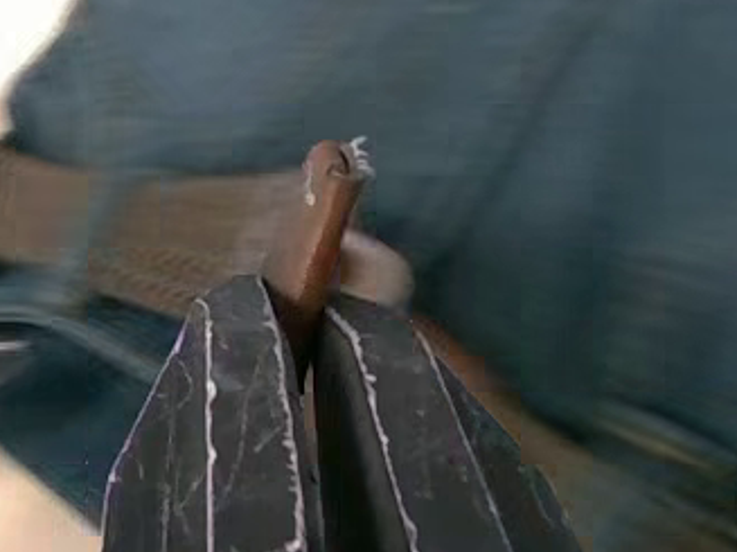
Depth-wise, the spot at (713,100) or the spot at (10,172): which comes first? spot at (713,100)
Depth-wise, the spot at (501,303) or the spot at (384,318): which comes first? spot at (384,318)
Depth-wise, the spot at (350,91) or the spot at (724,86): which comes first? spot at (724,86)
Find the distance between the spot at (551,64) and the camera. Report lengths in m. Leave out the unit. 0.207
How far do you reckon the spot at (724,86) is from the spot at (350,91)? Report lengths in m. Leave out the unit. 0.092
